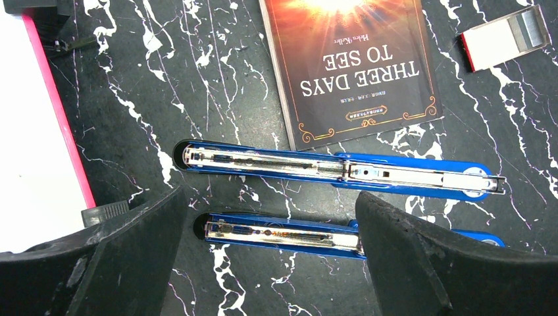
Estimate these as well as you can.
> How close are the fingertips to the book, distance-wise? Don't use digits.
One hundred fifty-nine millimetres.
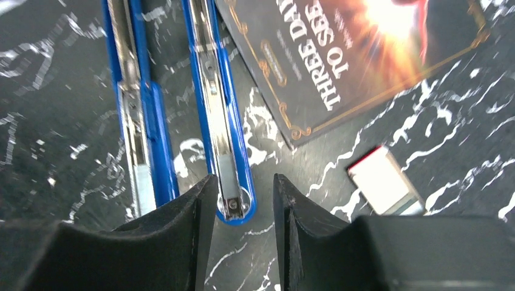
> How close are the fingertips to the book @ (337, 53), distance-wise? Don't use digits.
One hundred forty-four millimetres.
